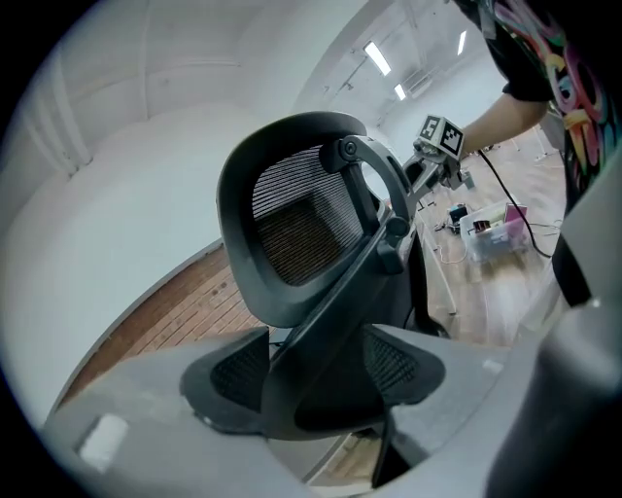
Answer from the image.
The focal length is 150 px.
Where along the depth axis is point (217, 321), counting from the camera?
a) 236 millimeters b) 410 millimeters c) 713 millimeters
c)

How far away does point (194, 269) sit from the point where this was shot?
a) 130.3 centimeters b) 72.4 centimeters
b)

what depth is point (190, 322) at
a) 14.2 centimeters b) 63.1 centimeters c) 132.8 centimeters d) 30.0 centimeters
b)

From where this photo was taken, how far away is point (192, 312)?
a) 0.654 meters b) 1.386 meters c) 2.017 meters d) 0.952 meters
a)

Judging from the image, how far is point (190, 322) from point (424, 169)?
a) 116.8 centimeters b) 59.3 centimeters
a)

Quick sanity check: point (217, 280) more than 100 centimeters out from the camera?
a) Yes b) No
b)

